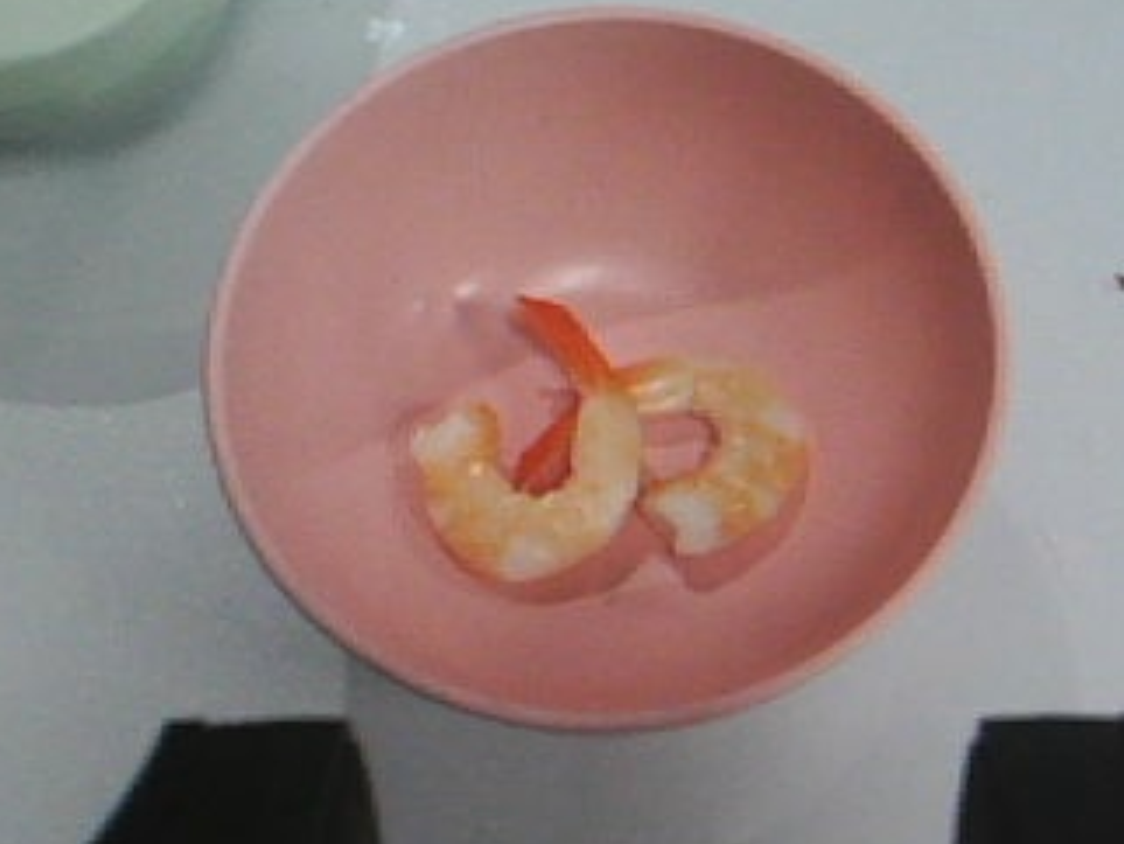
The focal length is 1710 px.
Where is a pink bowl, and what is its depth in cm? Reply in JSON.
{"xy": [674, 176], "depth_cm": 33.4}
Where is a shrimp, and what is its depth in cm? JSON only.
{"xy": [751, 474], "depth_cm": 32.2}
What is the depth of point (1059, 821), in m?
0.096
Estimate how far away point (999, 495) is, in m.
0.335
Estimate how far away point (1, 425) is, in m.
0.348
